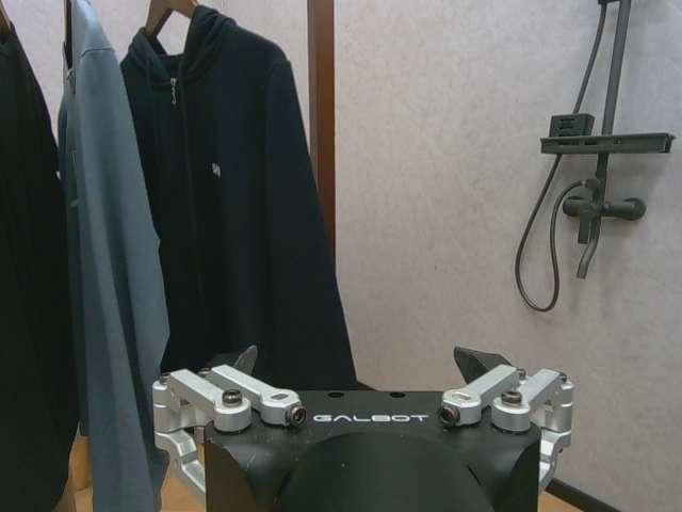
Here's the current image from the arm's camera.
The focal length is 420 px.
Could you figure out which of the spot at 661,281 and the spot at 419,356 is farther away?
the spot at 419,356
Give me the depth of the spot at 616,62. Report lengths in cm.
103.4 cm
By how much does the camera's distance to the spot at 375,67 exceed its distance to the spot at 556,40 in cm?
47.8 cm
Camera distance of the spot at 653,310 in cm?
110.0 cm
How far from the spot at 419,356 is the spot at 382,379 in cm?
25.7 cm
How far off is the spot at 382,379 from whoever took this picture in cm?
185.7 cm
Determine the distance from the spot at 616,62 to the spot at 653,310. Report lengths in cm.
64.9 cm
